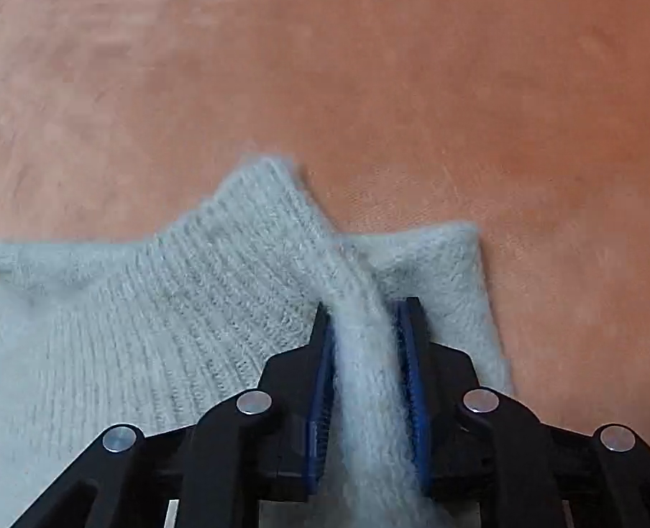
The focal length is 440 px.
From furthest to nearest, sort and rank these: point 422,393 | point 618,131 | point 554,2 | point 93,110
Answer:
point 93,110
point 554,2
point 618,131
point 422,393

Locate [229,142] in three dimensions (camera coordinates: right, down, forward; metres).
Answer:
(-0.037, -0.046, 0.164)

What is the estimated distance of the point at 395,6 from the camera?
15.5 centimetres

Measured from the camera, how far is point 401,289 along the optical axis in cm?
11.8

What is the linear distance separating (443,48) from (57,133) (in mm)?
227

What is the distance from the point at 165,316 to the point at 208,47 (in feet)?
0.427

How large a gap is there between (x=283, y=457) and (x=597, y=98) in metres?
0.130

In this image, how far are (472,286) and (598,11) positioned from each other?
0.371 ft

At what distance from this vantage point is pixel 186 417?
0.403ft

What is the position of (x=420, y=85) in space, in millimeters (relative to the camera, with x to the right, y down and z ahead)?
(32, -59, 138)

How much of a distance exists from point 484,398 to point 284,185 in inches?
3.62

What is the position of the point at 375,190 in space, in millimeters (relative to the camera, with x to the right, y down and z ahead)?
(15, -22, 133)

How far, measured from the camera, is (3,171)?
25.1 centimetres

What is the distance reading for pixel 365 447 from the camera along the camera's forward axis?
0.097 metres

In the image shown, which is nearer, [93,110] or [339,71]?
[339,71]

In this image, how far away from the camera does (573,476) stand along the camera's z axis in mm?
63

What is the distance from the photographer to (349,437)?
0.099 metres

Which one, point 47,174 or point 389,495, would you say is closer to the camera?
point 389,495

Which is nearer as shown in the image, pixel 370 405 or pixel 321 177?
pixel 370 405

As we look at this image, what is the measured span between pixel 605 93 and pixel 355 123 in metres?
0.084

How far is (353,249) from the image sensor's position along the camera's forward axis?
12.6cm

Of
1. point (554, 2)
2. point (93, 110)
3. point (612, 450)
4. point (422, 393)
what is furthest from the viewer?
point (93, 110)

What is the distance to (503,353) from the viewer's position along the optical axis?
105mm
